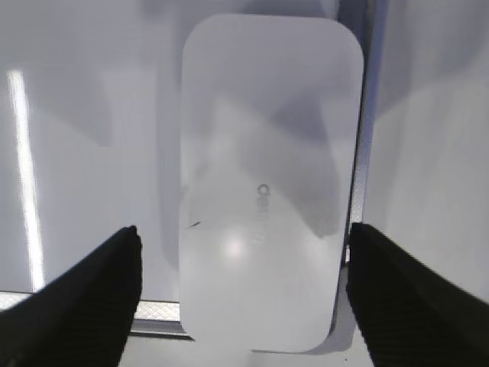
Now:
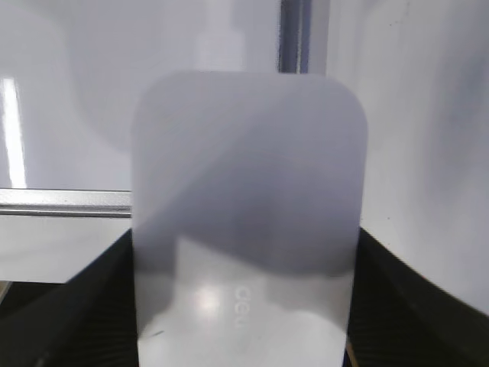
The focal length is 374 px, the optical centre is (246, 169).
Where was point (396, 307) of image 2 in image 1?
on the gripper
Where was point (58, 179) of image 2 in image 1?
[25, 274]
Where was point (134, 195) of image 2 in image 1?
moved
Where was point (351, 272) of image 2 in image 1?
on the gripper
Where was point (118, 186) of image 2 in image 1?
hidden
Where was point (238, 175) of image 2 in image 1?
out of view
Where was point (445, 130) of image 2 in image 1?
out of view
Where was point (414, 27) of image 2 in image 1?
out of view
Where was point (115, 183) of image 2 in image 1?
hidden
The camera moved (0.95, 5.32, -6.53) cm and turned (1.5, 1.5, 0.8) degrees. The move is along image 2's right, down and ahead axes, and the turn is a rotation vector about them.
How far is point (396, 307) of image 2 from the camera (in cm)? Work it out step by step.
In image 1: it moves with the camera, so can't triangulate
Depth ≈ 7.8 cm
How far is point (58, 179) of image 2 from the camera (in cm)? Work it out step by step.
In image 1: (25, 274)
Lens distortion: small
Without the rotation = (25, 274) rotated by (-1.5, -1.5, -0.8) degrees = (11, 290)
Shift in y = 290 - 179 = 111 px
Pixels from centre = 290 - 169 = 121 px
Depth = (focal length · move down - pixels from centre · move ahead) / shift = (374 · 5.32 - 121 · (-6.53)) / 111 = (1989.68 - (-790.13)) / 111 = 2779.81 / 111 = 25.0 cm
